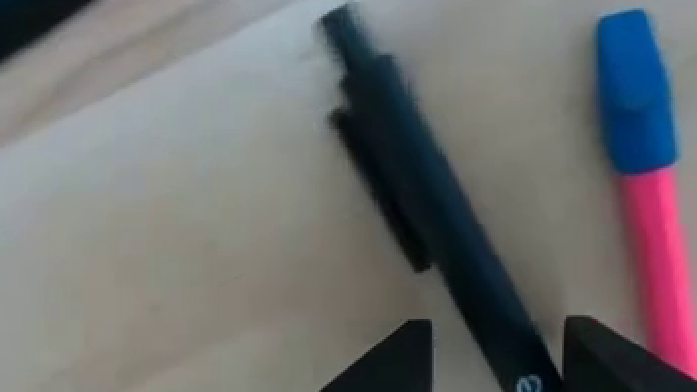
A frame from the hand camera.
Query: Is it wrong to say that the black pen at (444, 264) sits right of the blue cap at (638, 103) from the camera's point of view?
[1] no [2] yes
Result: [2] yes
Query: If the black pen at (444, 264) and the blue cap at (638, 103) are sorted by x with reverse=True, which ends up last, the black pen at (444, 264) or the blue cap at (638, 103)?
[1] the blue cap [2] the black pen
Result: [2] the black pen
